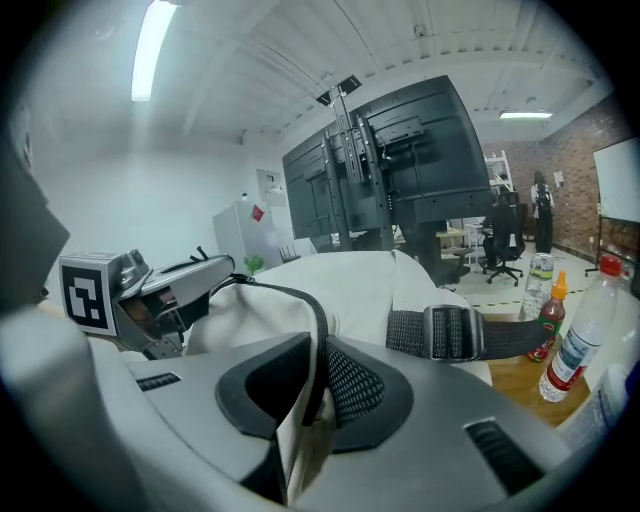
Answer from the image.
* **point (191, 194) z distance from camera (metres):** 1.47
* **closer one (point (222, 363), point (197, 203)):** point (222, 363)
* **distance from camera to point (310, 236) (metres):** 1.03
* **closer to viewer point (279, 145) vs point (369, 160):** point (369, 160)
